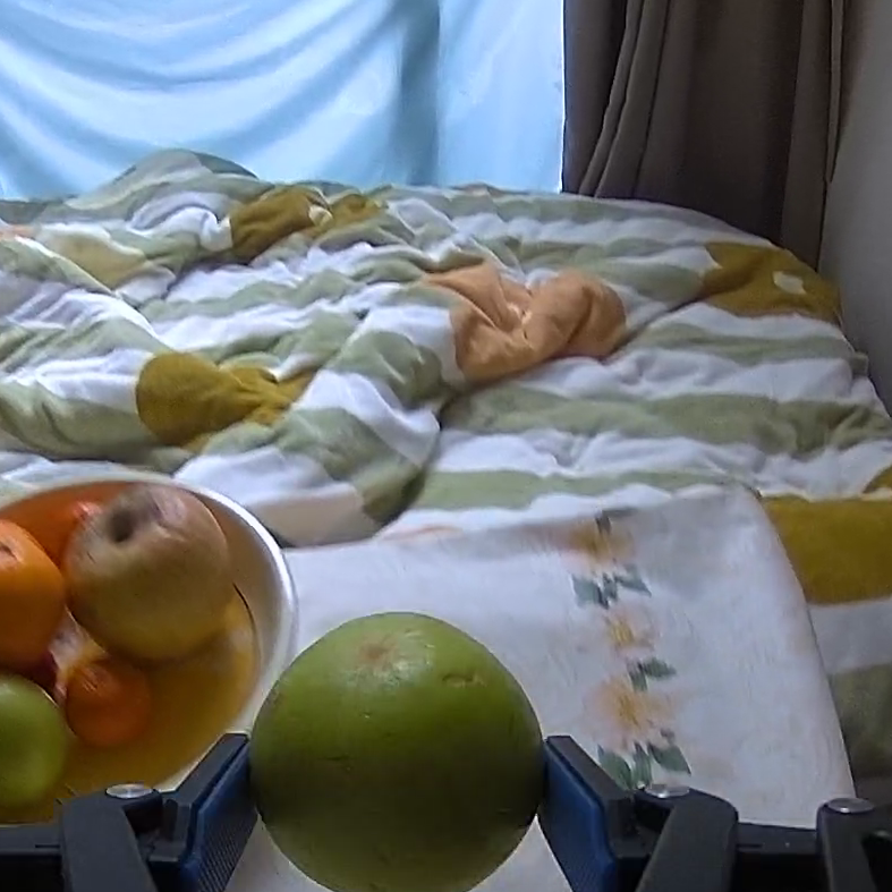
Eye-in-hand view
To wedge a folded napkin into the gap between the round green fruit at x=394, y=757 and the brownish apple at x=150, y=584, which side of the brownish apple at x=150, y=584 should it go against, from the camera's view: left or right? right
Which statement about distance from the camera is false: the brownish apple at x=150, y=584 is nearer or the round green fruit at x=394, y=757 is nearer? the brownish apple is nearer
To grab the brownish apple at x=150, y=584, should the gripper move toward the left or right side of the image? left
